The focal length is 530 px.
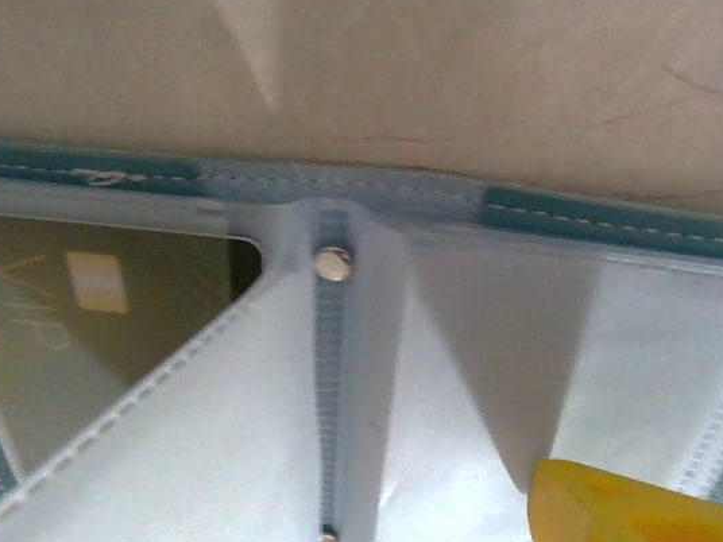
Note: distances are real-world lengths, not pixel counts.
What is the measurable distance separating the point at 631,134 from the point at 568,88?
12 millimetres

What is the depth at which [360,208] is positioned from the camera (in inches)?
3.24

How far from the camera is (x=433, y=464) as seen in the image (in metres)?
0.102

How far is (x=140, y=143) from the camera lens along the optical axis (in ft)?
0.268

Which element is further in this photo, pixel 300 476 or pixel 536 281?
pixel 300 476

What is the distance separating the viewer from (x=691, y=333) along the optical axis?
0.087 meters

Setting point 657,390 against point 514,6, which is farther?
point 657,390

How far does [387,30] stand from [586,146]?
3.3 cm

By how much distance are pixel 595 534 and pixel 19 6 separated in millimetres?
104

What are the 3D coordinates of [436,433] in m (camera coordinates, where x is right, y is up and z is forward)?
(0.014, -0.030, 0.098)

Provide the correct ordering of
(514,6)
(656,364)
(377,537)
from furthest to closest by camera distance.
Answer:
(377,537) → (656,364) → (514,6)

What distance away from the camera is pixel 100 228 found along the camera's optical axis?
0.086 meters

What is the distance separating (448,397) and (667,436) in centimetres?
4.3

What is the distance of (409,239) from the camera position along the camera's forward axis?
8.1cm

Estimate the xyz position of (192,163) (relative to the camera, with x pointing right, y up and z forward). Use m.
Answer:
(-0.026, 0.016, 0.082)

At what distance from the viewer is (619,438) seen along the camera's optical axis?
0.322 feet

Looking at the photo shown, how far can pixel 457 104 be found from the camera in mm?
76

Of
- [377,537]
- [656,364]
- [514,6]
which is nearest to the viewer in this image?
[514,6]

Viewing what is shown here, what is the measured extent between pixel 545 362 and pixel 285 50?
0.211ft

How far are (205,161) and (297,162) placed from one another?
0.046 feet

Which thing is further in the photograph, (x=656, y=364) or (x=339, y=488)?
(x=339, y=488)

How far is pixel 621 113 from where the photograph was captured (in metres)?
0.075

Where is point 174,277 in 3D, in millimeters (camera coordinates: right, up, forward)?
(-31, -1, 89)
